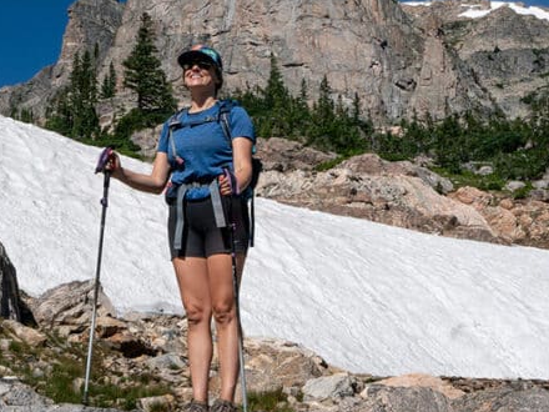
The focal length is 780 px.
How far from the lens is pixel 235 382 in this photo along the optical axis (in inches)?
248

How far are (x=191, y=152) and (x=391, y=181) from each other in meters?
40.4

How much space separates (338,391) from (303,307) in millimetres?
7772

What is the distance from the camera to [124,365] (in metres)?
14.1

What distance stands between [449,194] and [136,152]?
1120 inches

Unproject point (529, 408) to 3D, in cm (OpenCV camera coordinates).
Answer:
(184, 146, 562)

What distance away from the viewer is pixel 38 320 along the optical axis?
15893 millimetres

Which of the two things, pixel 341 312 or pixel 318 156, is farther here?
pixel 318 156

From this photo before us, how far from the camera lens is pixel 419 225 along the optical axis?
40.0m

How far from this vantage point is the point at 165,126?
22.6 feet

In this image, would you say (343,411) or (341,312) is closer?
(343,411)

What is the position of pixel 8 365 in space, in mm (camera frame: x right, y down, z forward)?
(-4204, 2509, 12501)

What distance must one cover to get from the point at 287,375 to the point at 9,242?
851cm

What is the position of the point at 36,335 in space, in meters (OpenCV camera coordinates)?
(-4.22, 2.29, 14.05)

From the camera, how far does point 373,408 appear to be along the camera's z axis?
588 centimetres

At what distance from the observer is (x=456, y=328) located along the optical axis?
2438cm

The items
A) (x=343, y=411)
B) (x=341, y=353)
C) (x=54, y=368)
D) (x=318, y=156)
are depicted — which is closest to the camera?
(x=343, y=411)

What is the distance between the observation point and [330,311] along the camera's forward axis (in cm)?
2233

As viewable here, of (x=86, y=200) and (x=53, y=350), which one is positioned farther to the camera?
(x=86, y=200)

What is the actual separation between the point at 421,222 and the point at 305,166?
15.6 m

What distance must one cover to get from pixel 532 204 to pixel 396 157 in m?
25.3

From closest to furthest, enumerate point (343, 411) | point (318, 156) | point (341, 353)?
point (343, 411), point (341, 353), point (318, 156)

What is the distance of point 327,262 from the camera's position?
25.6 m
